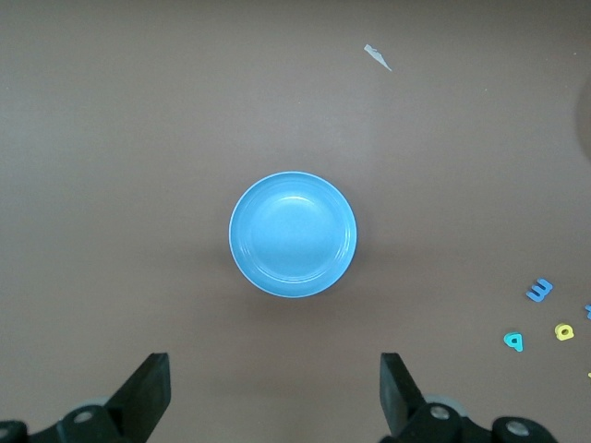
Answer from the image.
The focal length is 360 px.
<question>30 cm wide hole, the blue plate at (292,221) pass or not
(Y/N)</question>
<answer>Y</answer>
